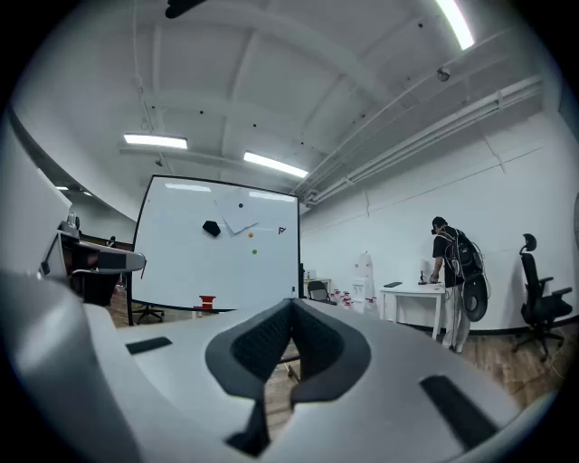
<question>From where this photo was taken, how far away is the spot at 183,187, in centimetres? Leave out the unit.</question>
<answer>84.4</answer>
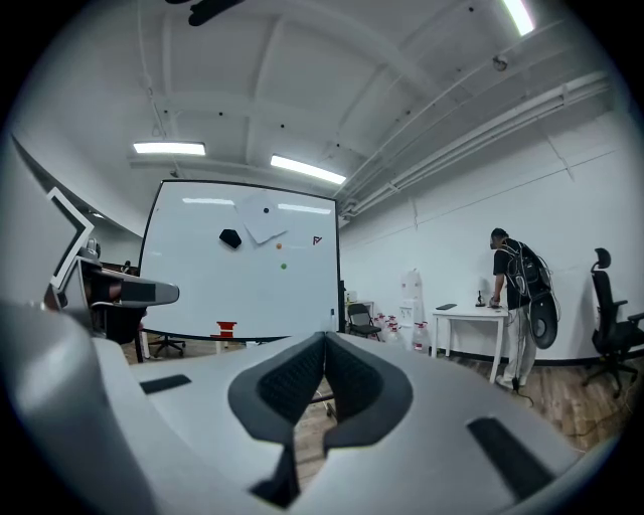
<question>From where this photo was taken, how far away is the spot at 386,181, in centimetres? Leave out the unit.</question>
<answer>306.4</answer>
